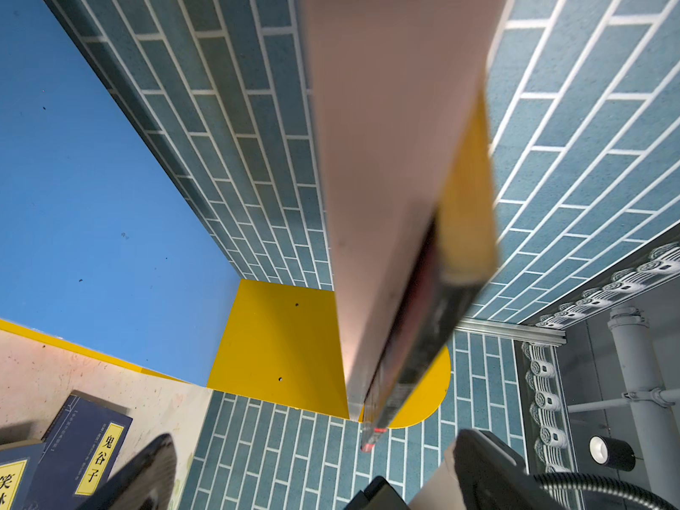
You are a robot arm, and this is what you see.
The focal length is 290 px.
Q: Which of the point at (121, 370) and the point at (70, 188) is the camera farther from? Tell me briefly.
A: Probably the point at (121, 370).
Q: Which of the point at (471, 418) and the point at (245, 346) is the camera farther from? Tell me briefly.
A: Probably the point at (471, 418).
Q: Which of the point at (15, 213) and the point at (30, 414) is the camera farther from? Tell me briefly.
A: Probably the point at (30, 414).
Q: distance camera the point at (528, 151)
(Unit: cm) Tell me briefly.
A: 38.6cm, roughly.
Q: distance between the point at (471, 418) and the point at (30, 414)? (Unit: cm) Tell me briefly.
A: Just about 87.5cm.
